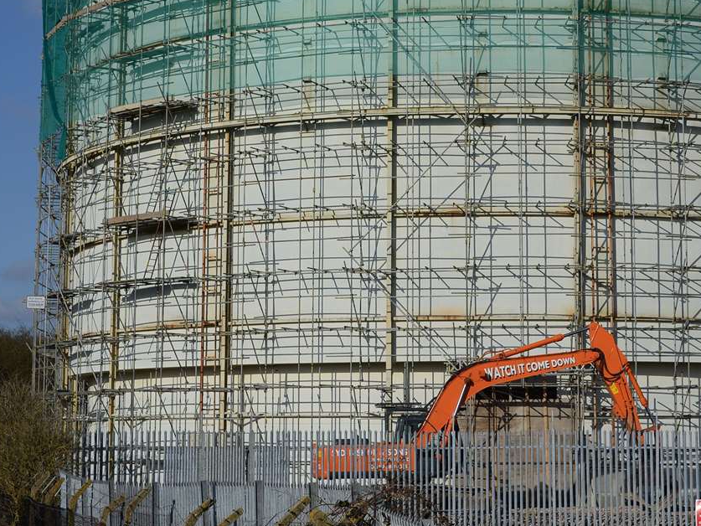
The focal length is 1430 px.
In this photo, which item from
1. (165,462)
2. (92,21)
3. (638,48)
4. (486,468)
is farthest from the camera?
(92,21)

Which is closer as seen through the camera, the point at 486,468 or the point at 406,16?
the point at 486,468

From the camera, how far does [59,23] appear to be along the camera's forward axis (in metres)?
41.6

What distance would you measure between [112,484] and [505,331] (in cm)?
1100

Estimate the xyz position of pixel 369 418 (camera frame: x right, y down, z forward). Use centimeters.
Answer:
(45, 354, 3300)

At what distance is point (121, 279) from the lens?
123 ft

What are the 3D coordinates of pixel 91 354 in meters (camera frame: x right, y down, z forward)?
(-6.86, 2.42, 38.91)

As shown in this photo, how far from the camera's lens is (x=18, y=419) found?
32401mm

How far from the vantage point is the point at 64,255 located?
4118 centimetres

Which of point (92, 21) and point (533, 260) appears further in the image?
point (92, 21)

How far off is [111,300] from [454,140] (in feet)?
34.3

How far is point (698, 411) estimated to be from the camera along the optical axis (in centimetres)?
3281

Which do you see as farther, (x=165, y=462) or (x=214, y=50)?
(x=214, y=50)

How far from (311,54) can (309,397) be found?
8.23 m

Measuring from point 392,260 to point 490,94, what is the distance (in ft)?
14.9

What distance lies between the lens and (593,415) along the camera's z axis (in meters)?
31.5

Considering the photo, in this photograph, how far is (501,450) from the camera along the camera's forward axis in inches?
928

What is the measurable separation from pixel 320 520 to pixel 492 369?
14.7 metres

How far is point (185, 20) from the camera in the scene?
36.9m

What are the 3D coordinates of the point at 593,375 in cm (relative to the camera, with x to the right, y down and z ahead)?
(523, 243, 3077)

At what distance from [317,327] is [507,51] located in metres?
7.87

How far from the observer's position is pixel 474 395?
28.9m

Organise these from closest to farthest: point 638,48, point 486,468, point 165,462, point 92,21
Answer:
point 486,468, point 165,462, point 638,48, point 92,21
